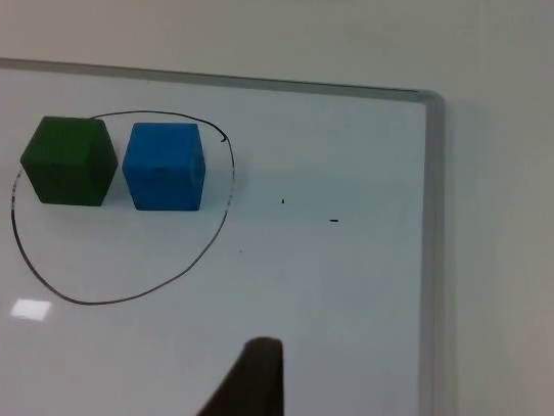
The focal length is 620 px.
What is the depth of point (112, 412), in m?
0.382
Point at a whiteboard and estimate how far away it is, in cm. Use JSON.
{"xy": [312, 266], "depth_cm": 45.4}
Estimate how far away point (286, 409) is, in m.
0.381
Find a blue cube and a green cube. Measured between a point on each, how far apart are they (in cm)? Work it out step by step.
Blue cube: at (164, 169), depth: about 45.1 cm
Green cube: at (68, 159), depth: about 45.6 cm
Offset in the image plane: about 7.0 cm
Depth offset = 45.6 - 45.1 = 0.5 cm
Total distance = sqrt(offset in the image plane^2 + depth offset^2) = sqrt(7.0^2 + 0.5^2) = 7.0 cm
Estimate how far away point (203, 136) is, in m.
0.549
